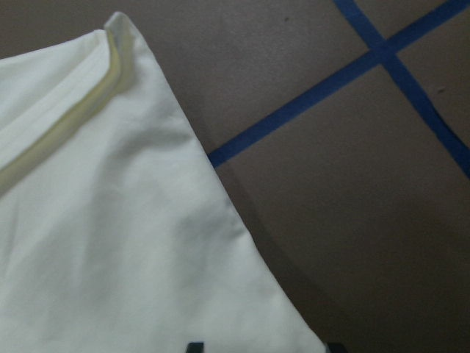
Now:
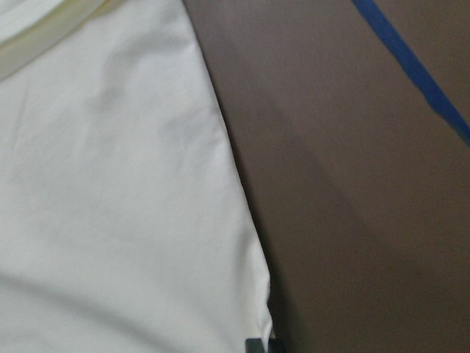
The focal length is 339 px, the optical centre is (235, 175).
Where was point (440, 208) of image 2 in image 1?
out of view
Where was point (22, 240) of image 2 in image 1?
out of view
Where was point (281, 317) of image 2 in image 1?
out of view
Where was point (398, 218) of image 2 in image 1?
out of view
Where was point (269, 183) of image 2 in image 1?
out of view
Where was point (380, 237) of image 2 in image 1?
out of view
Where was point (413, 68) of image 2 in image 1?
out of view
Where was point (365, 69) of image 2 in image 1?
out of view
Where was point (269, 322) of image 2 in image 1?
out of view
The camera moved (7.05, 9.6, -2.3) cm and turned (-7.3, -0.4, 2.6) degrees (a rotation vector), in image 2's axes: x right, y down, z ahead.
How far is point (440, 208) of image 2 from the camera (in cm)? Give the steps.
Same point in image 1: out of view, so can't triangulate
Estimated depth ≈ 18.9 cm
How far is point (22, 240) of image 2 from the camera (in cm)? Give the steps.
Same point in image 1: out of view, so can't triangulate
Estimated depth ≈ 23.7 cm
